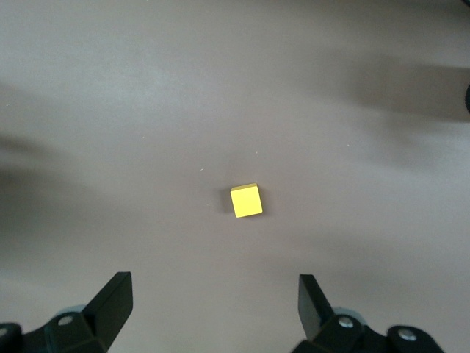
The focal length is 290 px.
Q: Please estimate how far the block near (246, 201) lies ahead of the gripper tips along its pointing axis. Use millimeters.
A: 348 mm
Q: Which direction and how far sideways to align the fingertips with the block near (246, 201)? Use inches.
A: 1.2 in to the right
